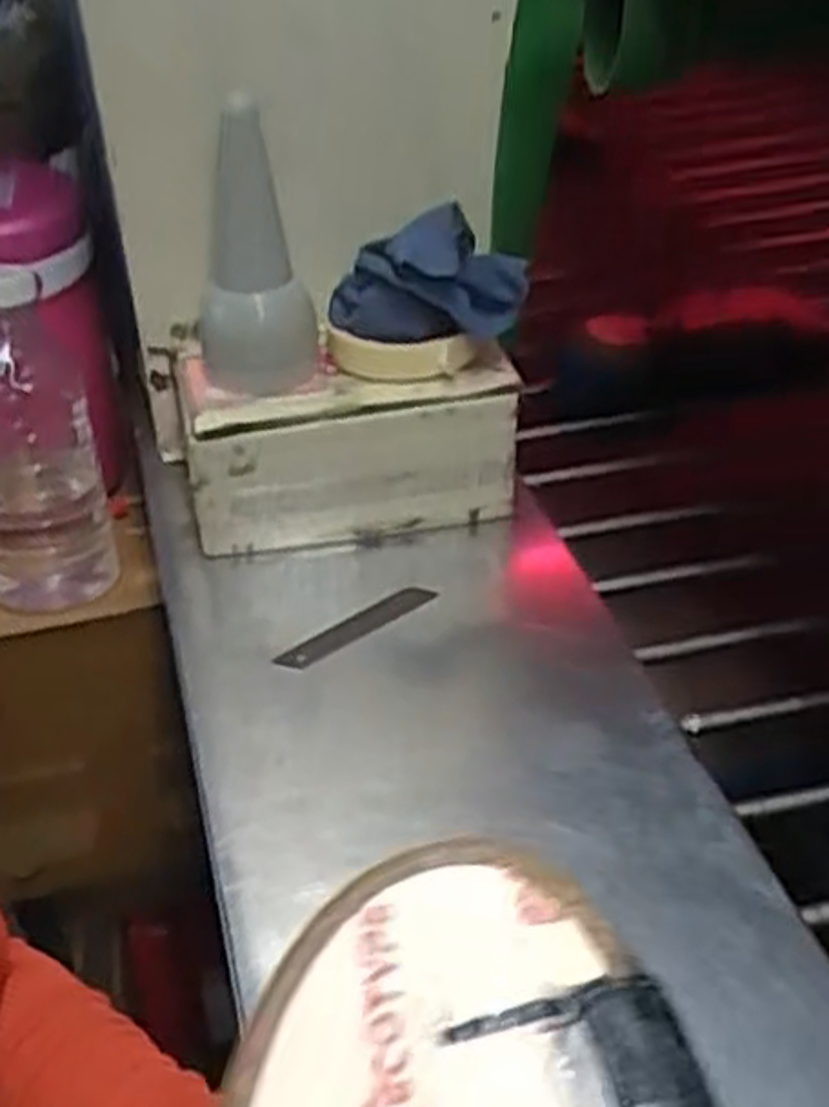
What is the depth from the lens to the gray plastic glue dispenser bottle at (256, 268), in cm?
64.1
